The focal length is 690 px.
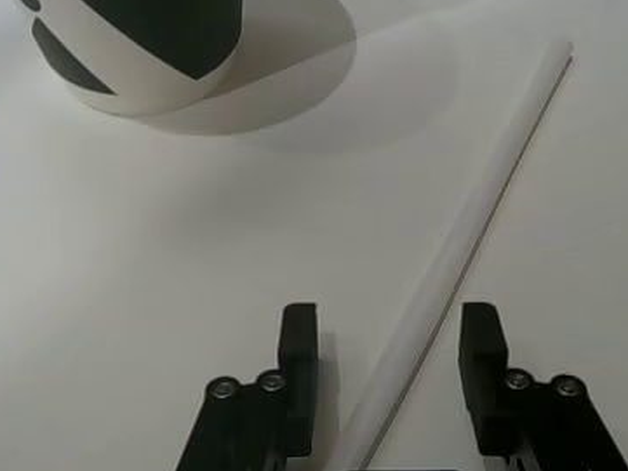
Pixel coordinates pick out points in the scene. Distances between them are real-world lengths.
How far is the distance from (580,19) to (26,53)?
20.8 centimetres

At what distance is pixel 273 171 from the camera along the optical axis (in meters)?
0.215

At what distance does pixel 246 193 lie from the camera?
210 mm

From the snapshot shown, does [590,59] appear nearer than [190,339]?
No

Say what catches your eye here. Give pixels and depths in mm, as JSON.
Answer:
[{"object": "straw", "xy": [489, 193], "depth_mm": 206}]

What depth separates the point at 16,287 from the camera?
0.634 feet

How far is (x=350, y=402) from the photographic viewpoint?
171mm

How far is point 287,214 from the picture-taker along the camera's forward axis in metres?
0.205

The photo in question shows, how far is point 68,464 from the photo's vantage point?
164 millimetres

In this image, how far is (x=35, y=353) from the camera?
0.181 metres

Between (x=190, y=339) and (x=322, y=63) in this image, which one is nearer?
(x=190, y=339)

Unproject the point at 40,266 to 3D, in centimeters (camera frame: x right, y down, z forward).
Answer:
(-7.7, 0.9, 19.7)

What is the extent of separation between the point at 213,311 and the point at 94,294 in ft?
0.110

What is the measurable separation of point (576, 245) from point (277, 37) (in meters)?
0.130

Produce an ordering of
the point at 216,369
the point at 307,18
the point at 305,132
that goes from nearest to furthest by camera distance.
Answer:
the point at 216,369 → the point at 305,132 → the point at 307,18

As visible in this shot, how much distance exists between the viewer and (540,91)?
0.231 m

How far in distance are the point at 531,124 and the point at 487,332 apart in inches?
3.55

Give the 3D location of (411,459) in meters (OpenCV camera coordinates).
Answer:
(0.024, 0.054, 0.163)
